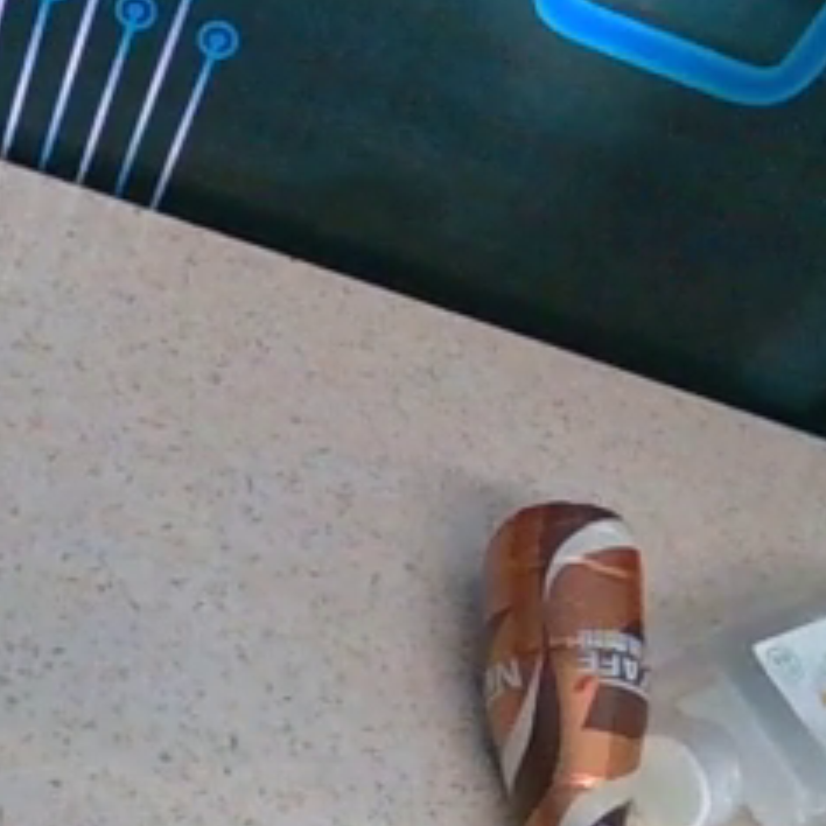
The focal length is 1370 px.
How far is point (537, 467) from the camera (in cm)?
61.3
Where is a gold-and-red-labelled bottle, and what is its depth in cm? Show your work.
Position in the image: (565, 638)
Endpoints: (495, 738), (642, 738)
Span in the image = 642 − 495 = 147 px
Actual span ≈ 5.0 cm
Distance from the camera = focal length × actual span ÷ span in the image = 1370 × 5.0 ÷ 147 = 46.6 cm
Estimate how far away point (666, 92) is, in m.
0.584
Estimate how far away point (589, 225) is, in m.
0.637
